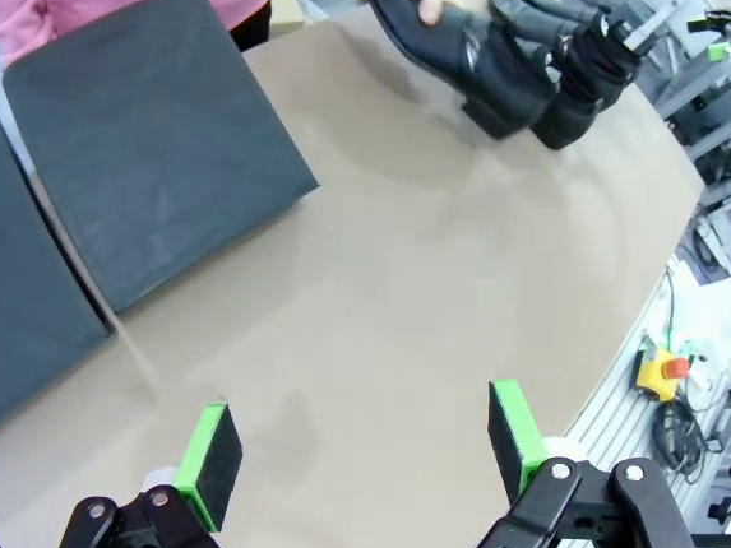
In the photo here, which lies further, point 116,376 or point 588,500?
point 116,376

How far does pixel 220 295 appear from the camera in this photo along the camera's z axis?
0.426 meters

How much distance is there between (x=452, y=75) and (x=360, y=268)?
239 millimetres

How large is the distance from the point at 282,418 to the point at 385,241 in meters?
0.213

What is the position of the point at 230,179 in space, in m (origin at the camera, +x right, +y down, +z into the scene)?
(-0.117, -0.083, 0.387)

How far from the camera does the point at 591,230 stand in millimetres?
605

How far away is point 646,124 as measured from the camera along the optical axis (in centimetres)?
74.4

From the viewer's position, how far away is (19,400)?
28.5cm

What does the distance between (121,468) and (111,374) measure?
8.8cm

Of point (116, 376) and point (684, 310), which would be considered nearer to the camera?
point (116, 376)

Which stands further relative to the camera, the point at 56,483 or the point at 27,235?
the point at 56,483

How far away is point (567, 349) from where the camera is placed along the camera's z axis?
1.755 feet

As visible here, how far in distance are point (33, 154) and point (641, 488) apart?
428mm

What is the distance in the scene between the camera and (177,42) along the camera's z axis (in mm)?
367

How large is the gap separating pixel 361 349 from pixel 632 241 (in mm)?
465

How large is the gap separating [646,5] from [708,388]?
333.8 cm

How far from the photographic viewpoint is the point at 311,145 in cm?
50.0

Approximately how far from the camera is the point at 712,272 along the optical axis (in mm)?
2147

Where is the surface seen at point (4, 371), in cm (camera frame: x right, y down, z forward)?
(-28.5, 7.8, 28.2)

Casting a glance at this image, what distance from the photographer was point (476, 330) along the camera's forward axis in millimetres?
501

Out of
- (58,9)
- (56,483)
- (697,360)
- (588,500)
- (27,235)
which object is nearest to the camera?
(588,500)

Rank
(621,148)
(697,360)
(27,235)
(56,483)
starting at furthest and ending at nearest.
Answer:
(697,360) > (621,148) > (56,483) > (27,235)

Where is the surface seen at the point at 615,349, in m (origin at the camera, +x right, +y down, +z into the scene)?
(0.340, 0.103, 0.562)
